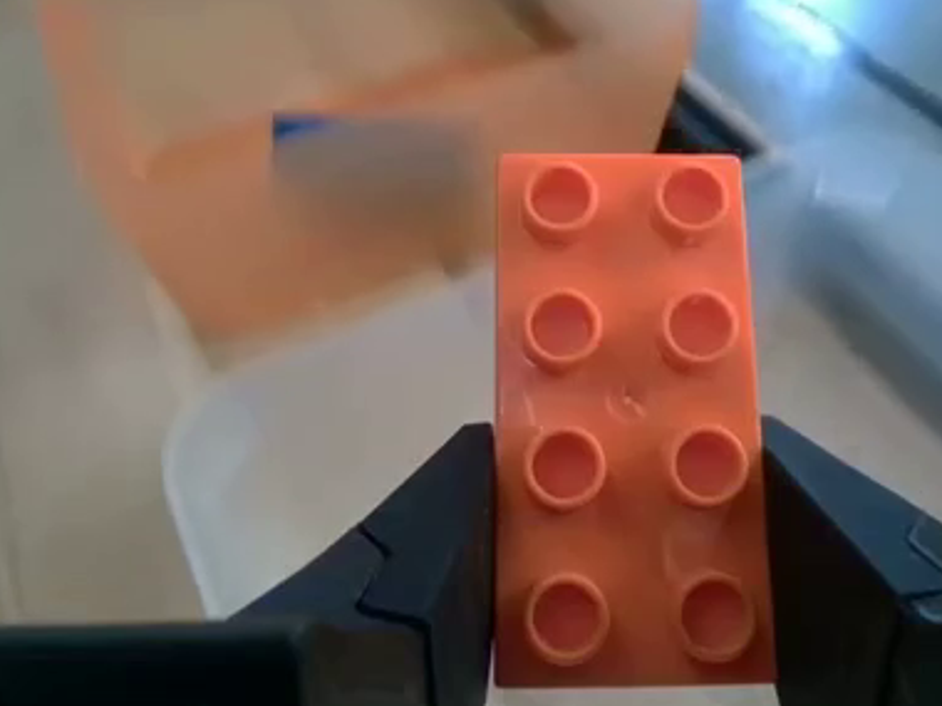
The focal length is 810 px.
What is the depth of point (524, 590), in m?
0.087
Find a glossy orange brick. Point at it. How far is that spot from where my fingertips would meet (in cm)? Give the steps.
Where the fingertips would meet: pixel (617, 456), depth ≈ 10.9 cm
Glossy orange brick: pixel (630, 491), depth ≈ 8.9 cm
Forward = object depth − fingertip depth = 8.9 − 10.9 = -2.0 cm
Right of the fingertips ≈ 0.0 cm
Down from the fingertips ≈ 0.1 cm
Distance = √(forward² + right² + down²) = √((-2.0)² + 0.0² + 0.1²) = 2.0 cm
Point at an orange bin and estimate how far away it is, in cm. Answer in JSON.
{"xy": [442, 16], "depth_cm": 33.6}
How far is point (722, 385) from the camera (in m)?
0.092
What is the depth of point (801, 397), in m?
0.227
